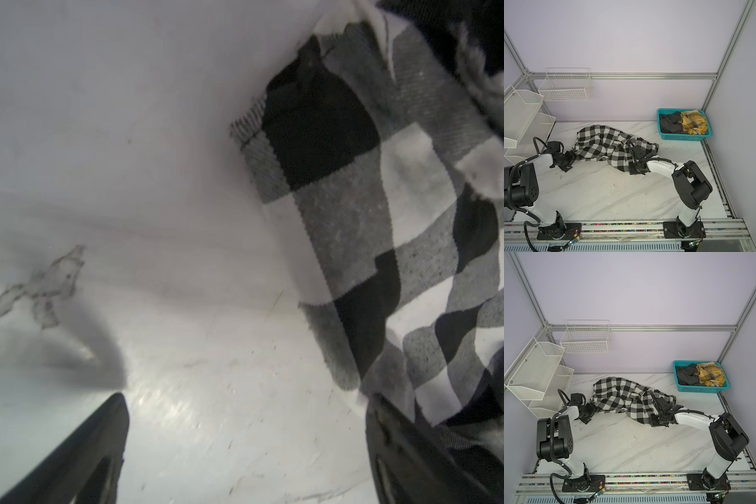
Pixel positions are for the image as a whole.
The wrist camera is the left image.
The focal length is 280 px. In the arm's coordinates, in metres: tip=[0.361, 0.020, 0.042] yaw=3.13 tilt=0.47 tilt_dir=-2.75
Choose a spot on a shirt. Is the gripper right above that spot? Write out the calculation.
Shirt: pixel (421, 219)
Spot straight below the gripper: (221, 362)
Error right in the picture ≈ 0.080 m
Error up in the picture ≈ 0.054 m
Picture right, in the arm's axes = (cos(yaw), sin(yaw)) = (cos(3.13), sin(3.13)) = (-1.000, 0.012)
Picture up, in the arm's axes = (-sin(yaw), cos(yaw)) = (-0.012, -1.000)
Move = error right × picture right + error up × picture up = 0.080 × (-1.000, 0.012) + 0.054 × (-0.012, -1.000) = (-0.081, -0.053) m
New position = tip + move = (0.361, 0.020) + (-0.081, -0.053) = (0.280, -0.033) m
Length of the move = √((-0.081)² + (-0.053)²) = 0.097 m
Lined up (within 0.02 m)? 0.097 ≥ 0.02, so no
